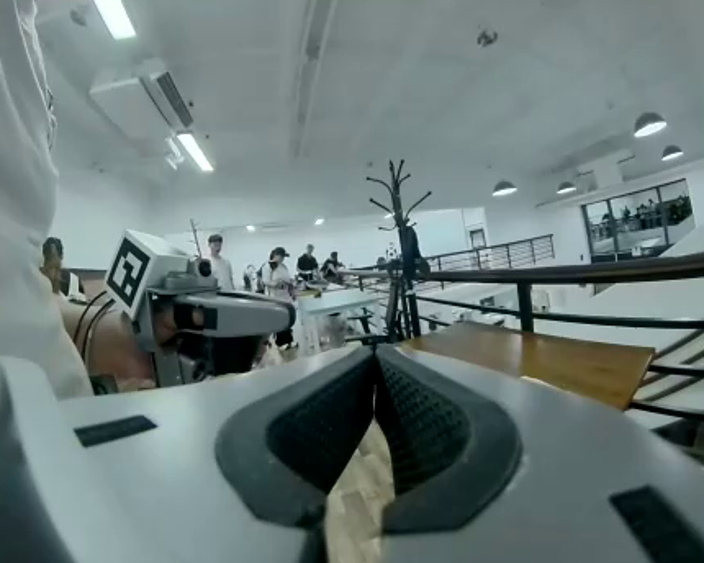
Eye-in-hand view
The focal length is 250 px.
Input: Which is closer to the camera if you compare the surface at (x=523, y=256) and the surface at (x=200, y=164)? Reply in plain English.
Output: It's the surface at (x=200, y=164).
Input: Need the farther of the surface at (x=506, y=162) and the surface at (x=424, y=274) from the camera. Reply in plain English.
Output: The surface at (x=506, y=162) is further away.
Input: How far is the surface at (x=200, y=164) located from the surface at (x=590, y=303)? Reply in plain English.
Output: ~5.30m
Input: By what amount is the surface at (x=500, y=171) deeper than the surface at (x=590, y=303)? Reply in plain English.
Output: I'd say 3.37m.
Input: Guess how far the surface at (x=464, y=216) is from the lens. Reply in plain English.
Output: It's roughly 5.54m from the lens.
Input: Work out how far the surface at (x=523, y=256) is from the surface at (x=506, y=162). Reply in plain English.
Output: Estimated: 2.62m.
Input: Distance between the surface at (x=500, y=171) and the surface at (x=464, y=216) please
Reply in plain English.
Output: That's roughly 1.63m.
